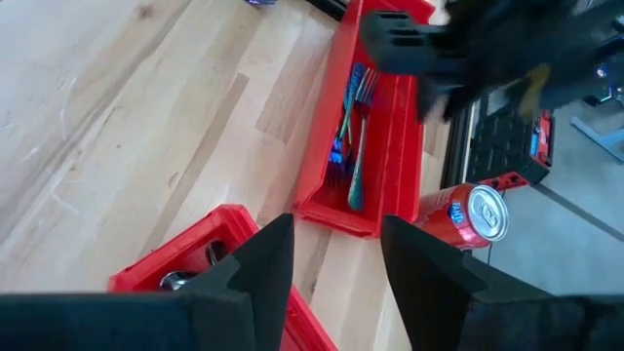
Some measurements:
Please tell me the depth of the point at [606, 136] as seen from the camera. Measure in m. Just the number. 2.638
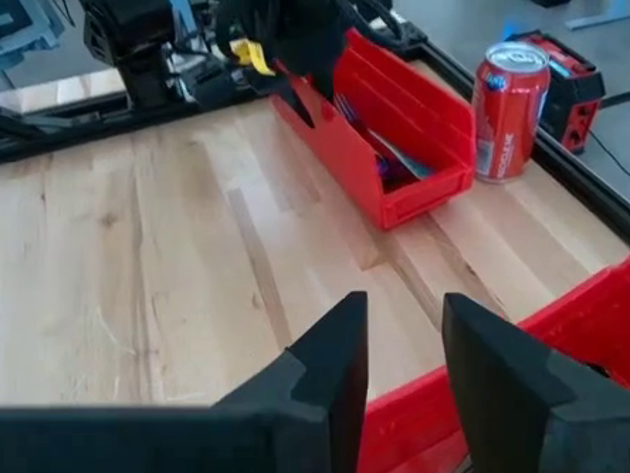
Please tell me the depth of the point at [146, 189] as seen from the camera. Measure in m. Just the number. 0.514
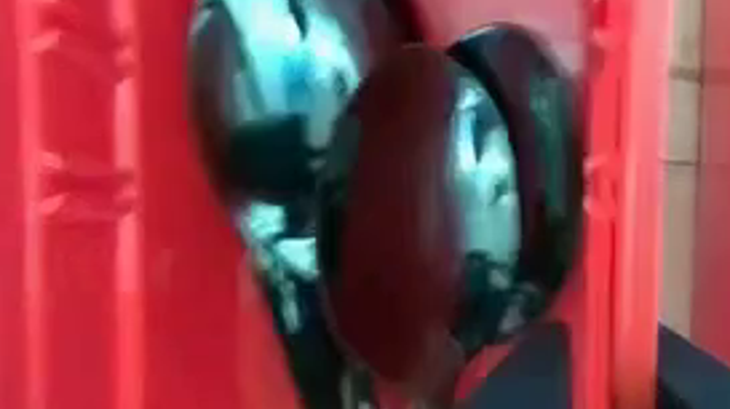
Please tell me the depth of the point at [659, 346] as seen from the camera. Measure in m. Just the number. 0.090
